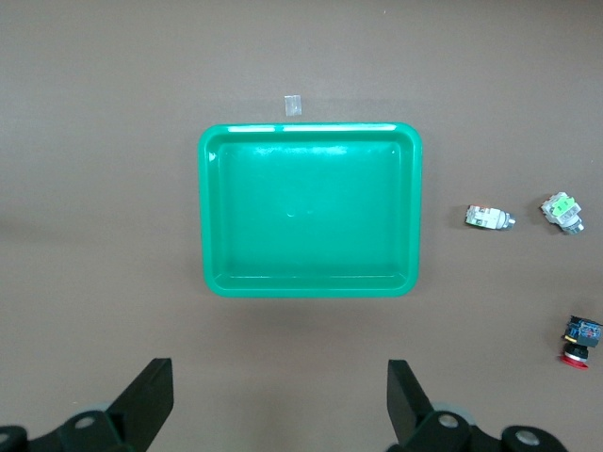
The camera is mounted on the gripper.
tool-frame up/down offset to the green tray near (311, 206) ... Up: 0.062 m.
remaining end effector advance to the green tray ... 0.425 m.
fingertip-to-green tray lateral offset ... Right: 0.021 m.
